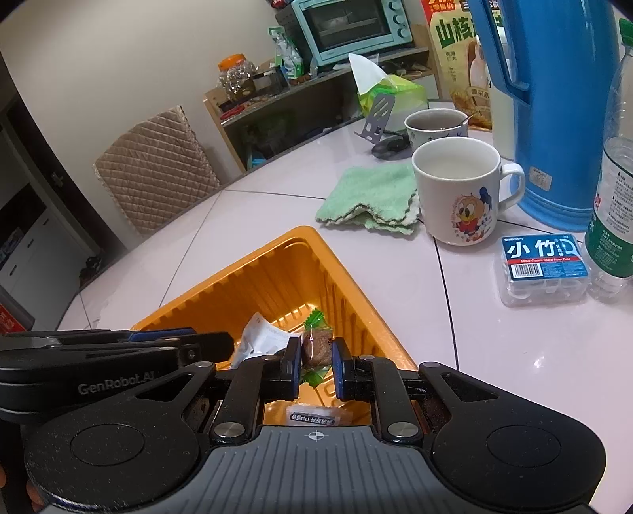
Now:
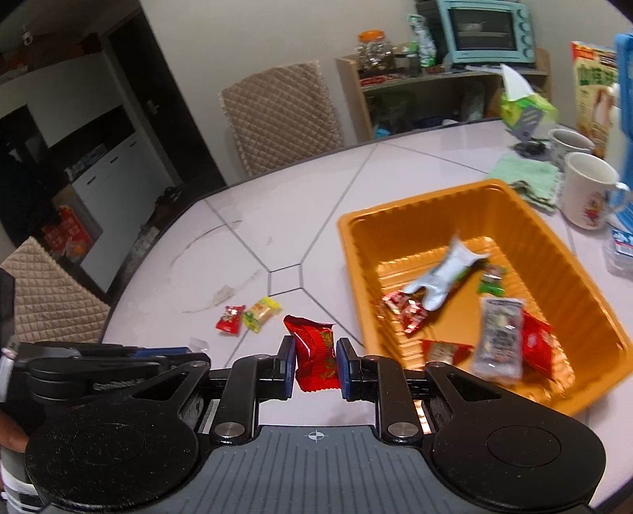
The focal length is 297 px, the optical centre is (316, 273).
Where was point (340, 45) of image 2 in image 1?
[207, 79]
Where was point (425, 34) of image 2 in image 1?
[287, 44]
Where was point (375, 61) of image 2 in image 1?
[235, 89]
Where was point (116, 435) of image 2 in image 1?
on the gripper
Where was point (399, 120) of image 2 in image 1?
[281, 142]
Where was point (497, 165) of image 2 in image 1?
[336, 188]
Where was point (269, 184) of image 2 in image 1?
[123, 269]
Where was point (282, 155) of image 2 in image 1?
[166, 212]
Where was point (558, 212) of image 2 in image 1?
[422, 231]
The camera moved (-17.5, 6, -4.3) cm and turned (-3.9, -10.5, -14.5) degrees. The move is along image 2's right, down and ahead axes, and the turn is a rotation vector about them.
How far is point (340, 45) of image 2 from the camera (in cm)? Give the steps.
Match in image 1: (207, 79)
Lens distortion: too large to triangulate
Estimated depth ≈ 104.1 cm
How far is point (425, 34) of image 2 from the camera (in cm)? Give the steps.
Match in image 1: (287, 44)
Lens distortion: too large to triangulate
Estimated depth ≈ 86.9 cm
